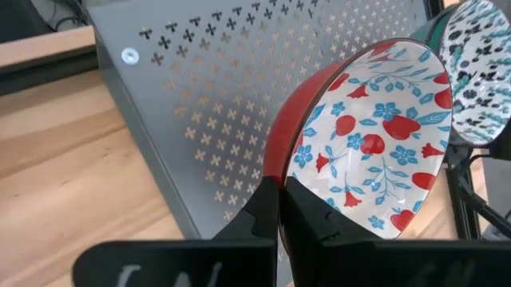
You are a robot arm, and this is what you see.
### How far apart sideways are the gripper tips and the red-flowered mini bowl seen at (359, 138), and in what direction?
right: 56 mm

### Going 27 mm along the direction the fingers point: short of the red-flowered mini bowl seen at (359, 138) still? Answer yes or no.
yes

